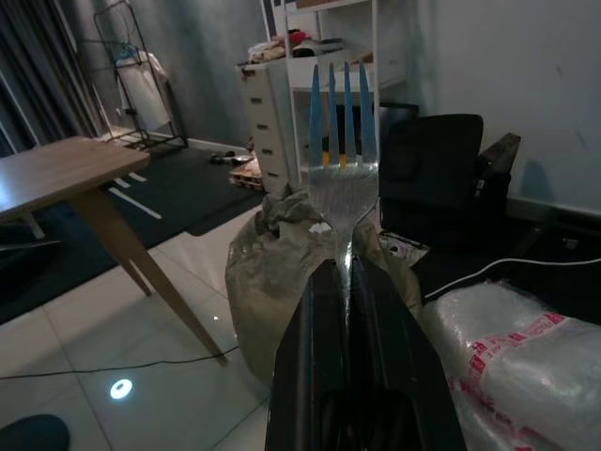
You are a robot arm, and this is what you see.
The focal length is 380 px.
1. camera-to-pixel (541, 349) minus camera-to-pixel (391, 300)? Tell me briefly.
65.0 centimeters behind.
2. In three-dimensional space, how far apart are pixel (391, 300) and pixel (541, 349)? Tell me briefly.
Roughly 82.0 centimeters in a straight line.
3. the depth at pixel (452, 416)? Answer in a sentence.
Pixel (452, 416) sits about 6.2 centimeters away.
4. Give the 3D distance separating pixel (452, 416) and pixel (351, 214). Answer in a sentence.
I'd say 6.5 centimeters.
